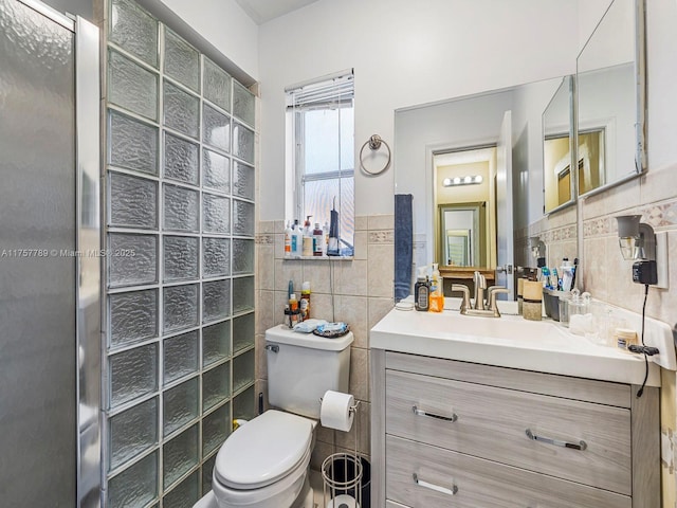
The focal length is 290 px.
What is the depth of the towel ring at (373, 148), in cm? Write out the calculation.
Edge pixels: (375, 134), (375, 177)
Physical span ≈ 21.7 cm
Span in pixels = 177 - 134 = 43 px
Depth = focal length * physical span / span in pixels = 290 * 21.7 / 43 = 146.3 cm
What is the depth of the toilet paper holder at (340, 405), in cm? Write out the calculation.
Edge pixels: (320, 405), (357, 405)
Physical span ≈ 15.4 cm
Span in pixels = 357 - 320 = 37 px
Depth = focal length * physical span / span in pixels = 290 * 15.4 / 37 = 120.7 cm
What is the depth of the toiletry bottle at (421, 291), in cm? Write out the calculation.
Edge pixels: (423, 266), (421, 311)
Physical span ≈ 20.4 cm
Span in pixels = sqrt((423 - 421)^2 + (311 - 266)^2) = 45 px
Depth = focal length * physical span / span in pixels = 290 * 20.4 / 45 = 131.5 cm
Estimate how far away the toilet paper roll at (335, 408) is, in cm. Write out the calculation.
Edge pixels: (338, 391), (338, 430)
Physical span ≈ 15.8 cm
Span in pixels = 430 - 391 = 39 px
Depth = focal length * physical span / span in pixels = 290 * 15.8 / 39 = 117.5 cm
